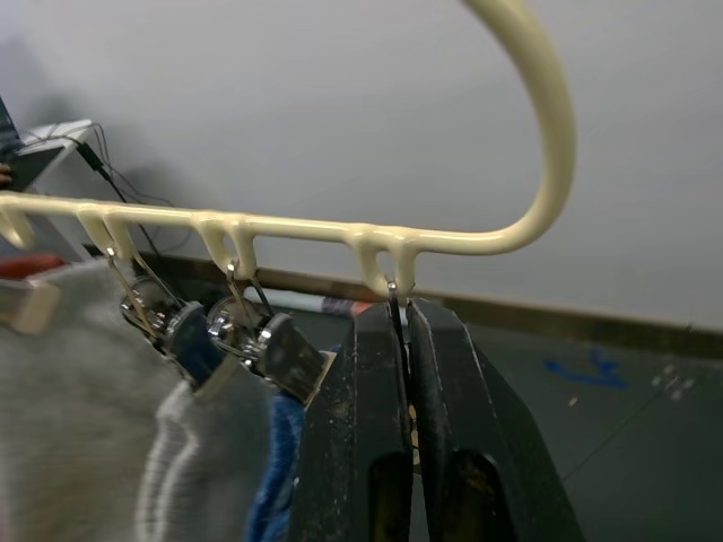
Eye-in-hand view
Query: How far off is the spot at <522, 28> from whoever took this picture? In centimeters, please. Roughly is fine.
Result: 6cm
Query: How far from the camera would you say the spot at <494, 385> is? In centimeters, please. Roughly is fine.
Result: 7cm
Query: Check if the spot at <377, 246> is closer to camera than the spot at <374, 335>.
Result: no
